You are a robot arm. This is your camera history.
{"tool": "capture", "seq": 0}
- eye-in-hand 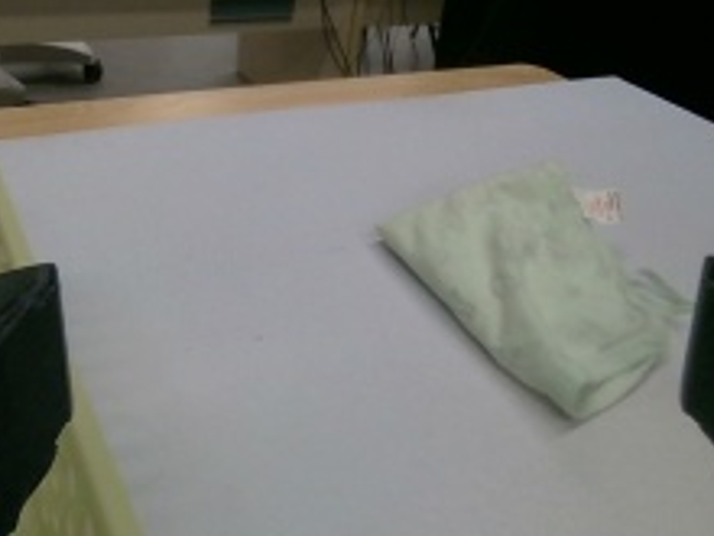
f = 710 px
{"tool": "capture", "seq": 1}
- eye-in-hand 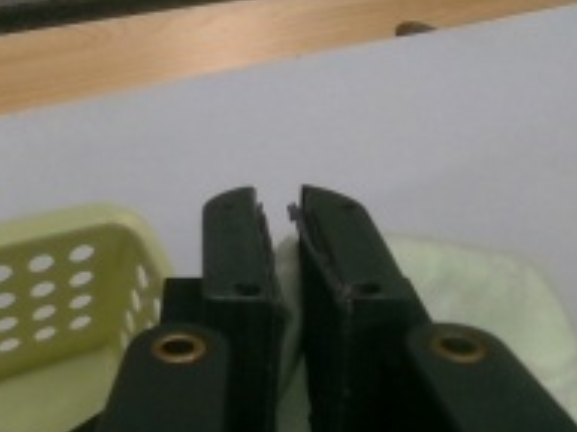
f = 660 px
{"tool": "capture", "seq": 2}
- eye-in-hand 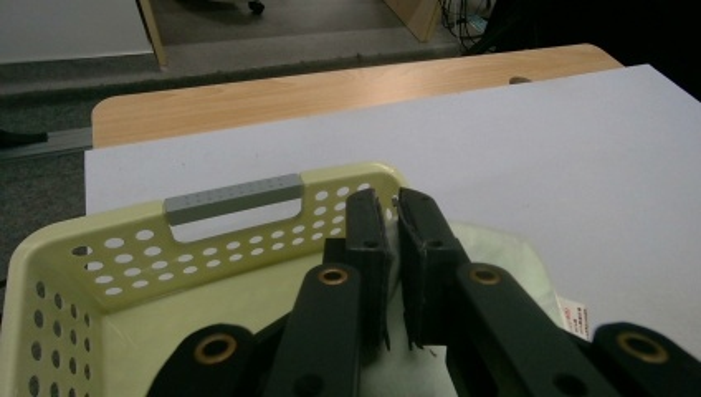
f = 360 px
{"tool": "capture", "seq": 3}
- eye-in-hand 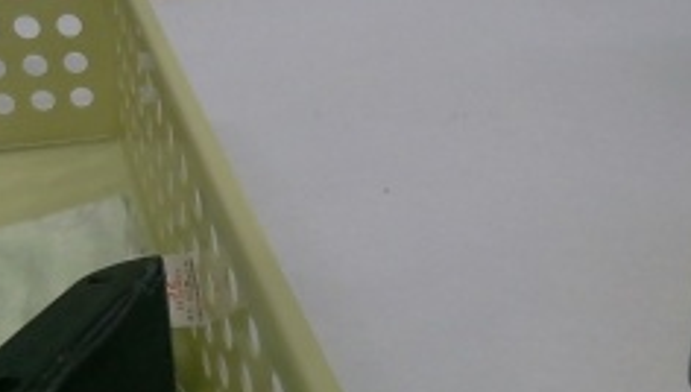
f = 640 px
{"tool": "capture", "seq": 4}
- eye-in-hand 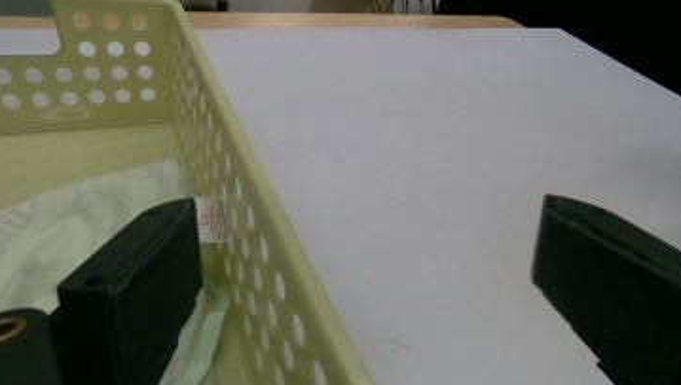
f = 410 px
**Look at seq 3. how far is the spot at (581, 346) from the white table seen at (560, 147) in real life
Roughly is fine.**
14 cm

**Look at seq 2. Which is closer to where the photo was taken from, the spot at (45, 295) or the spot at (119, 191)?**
the spot at (45, 295)

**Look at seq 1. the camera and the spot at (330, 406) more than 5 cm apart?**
yep

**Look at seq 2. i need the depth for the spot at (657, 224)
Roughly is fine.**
37 cm

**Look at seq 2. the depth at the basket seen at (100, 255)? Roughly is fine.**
19 cm

